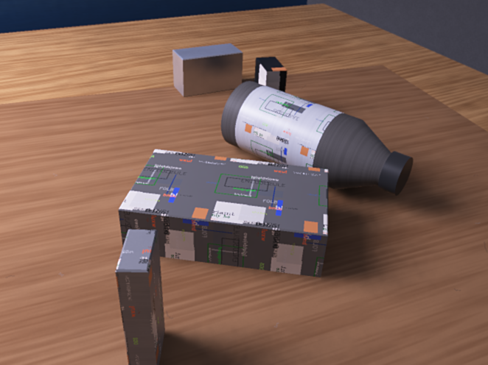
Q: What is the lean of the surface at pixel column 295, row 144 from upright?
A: 17°
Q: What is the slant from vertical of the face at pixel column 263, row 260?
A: 0°
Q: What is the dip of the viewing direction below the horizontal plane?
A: 35°
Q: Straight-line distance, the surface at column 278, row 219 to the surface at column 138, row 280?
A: 10.8 cm
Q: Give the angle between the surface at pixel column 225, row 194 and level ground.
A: 0°
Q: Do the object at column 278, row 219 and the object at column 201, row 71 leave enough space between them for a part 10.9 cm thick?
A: yep
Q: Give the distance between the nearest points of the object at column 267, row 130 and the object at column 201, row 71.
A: 9.3 cm
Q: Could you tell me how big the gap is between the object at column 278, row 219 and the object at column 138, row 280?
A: 5.4 cm
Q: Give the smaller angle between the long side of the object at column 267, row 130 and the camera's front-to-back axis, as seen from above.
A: 54°
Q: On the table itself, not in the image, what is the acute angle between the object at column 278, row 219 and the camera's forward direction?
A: 83°
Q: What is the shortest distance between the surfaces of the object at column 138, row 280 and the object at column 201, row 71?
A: 29.3 cm
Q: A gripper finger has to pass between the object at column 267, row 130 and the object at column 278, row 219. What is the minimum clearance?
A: 0.8 cm
